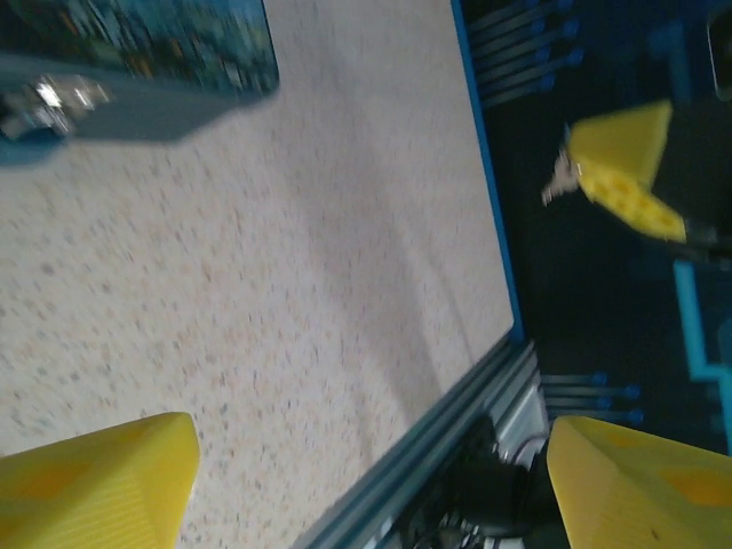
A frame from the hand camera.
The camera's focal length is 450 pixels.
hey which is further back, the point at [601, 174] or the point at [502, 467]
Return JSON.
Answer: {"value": "point at [502, 467]"}
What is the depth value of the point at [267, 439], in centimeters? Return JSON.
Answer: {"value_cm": 26}
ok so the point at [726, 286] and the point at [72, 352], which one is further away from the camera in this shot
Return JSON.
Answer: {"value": "point at [726, 286]"}
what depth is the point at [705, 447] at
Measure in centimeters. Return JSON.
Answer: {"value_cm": 58}
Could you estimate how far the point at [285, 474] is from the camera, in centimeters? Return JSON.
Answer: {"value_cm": 27}
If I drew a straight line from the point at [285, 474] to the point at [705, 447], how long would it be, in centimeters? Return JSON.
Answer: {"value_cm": 60}
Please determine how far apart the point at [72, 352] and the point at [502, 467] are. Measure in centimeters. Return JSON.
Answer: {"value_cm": 36}
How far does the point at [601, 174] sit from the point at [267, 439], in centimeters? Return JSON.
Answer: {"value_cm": 23}
